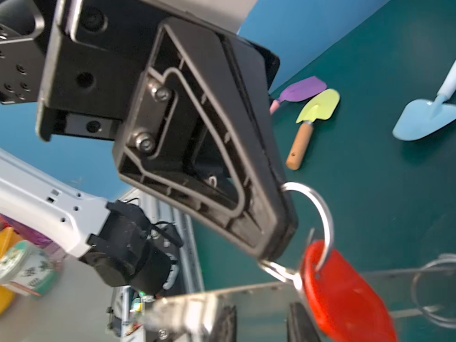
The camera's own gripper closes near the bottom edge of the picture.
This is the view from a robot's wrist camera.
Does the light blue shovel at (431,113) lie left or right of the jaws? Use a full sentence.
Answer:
In the photo, the light blue shovel at (431,113) is found to the right of the gripper.
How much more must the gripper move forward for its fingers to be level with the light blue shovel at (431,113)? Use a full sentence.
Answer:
For the fingertips to be even with the light blue shovel at (431,113), the arm must advance 13.3 inches.
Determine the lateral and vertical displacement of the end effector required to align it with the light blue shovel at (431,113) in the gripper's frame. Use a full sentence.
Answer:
To center the light blue shovel at (431,113) on the tool axis, the gripper moves 9.7 inches to the right and 3.0 inches down.
